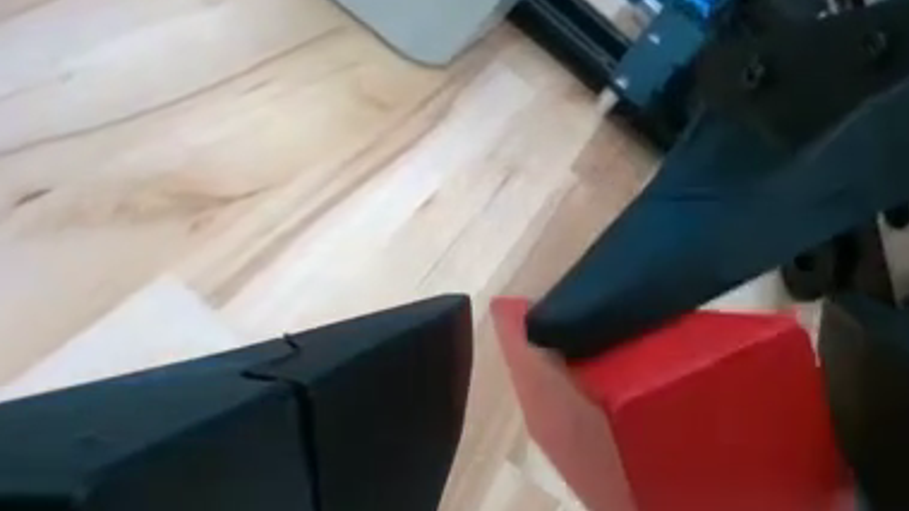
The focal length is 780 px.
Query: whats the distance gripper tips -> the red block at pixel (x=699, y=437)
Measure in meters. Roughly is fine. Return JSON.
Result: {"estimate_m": 0.02}
